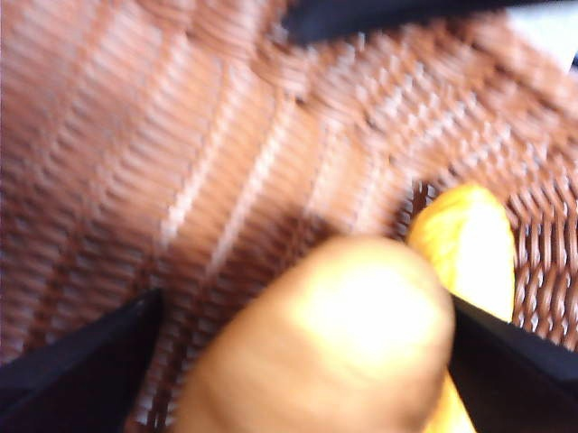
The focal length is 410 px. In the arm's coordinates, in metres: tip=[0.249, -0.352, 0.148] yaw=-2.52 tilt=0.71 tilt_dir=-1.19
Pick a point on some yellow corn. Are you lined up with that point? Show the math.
Yellow corn: pixel (470, 244)
Where the gripper would land if lowered straight down: (295, 300)
Gap right in the picture ≈ 0.057 m
Gap up in the picture ≈ 0.017 m
Picture right, in the arm's axes = (cos(yaw), sin(yaw)) = (cos(-2.52), sin(-2.52)) = (-0.813, -0.582)
Picture up, in the arm's axes = (-sin(yaw), cos(yaw)) = (0.582, -0.813)
Move = gap right × picture right + gap up × picture up = 0.057 × (-0.813, -0.582) + 0.017 × (0.582, -0.813) = (-0.036, -0.047) m
New position = tip + move = (0.249, -0.352) + (-0.036, -0.047) = (0.213, -0.399) m
Length of the move = √((-0.036)² + (-0.047)²) = 0.059 m
Lined up (within 0.02 m)? 0.059 ≥ 0.02, so no
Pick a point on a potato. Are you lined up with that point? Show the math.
Potato: pixel (343, 361)
Where the gripper would land if lowered straight down: (295, 300)
Gap right in the picture ≈ 0.000 m
Gap up in the picture ≈ -0.019 m
Picture right, in the arm's axes = (cos(yaw), sin(yaw)) = (cos(-2.52), sin(-2.52)) = (-0.813, -0.582)
Picture up, in the arm's axes = (-sin(yaw), cos(yaw)) = (0.582, -0.813)
Move = gap right × picture right + gap up × picture up = 0.000 × (-0.813, -0.582) + (-0.019) × (0.582, -0.813) = (-0.011, 0.015) m
New position = tip + move = (0.249, -0.352) + (-0.011, 0.015) = (0.238, -0.337) m
Length of the move = √((-0.011)² + 0.015²) = 0.019 m
Lined up (within 0.02 m)? 0.019 < 0.02, so yes
